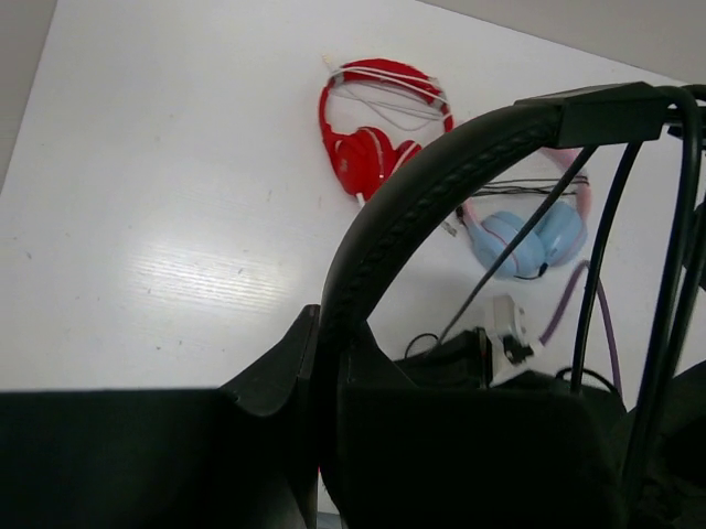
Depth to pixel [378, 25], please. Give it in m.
0.593m
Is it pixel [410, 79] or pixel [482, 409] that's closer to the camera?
pixel [482, 409]
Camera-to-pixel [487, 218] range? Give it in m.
0.553m
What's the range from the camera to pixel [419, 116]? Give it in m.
0.590m
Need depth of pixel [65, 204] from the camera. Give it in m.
0.511m
